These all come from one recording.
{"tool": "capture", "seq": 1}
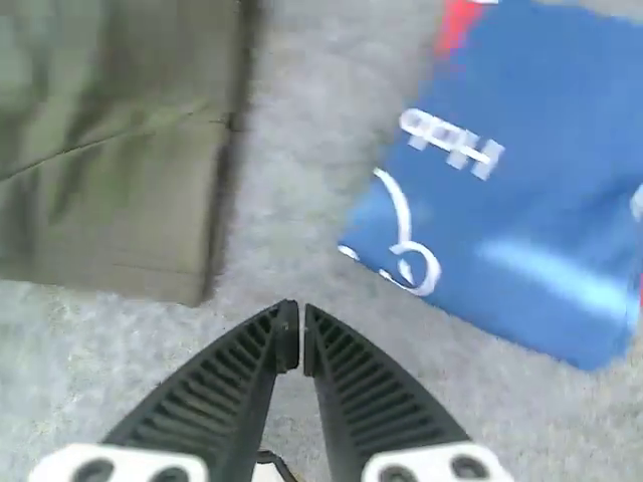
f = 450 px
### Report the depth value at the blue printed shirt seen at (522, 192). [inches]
approx. 8.9 inches

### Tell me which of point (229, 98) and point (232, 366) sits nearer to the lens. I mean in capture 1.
point (232, 366)

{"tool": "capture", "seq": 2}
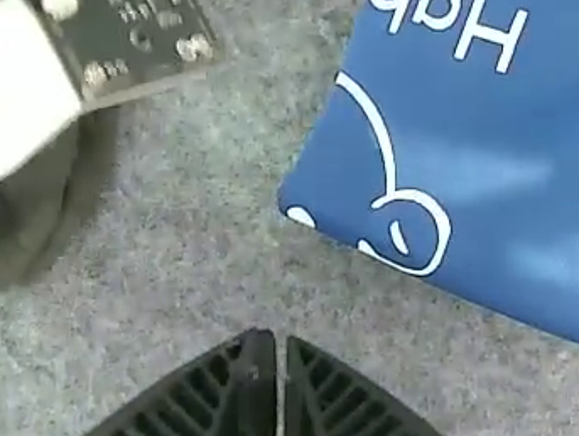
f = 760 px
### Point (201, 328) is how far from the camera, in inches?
approx. 10.8 inches

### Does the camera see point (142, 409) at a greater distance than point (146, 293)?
no

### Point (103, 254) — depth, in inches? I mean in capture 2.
approx. 10.7 inches

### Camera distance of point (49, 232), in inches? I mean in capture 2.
approx. 10.6 inches

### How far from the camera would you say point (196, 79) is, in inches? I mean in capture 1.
approx. 10.3 inches

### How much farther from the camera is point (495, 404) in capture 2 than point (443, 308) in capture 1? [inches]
1.7 inches

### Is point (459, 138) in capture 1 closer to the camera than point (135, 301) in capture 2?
yes

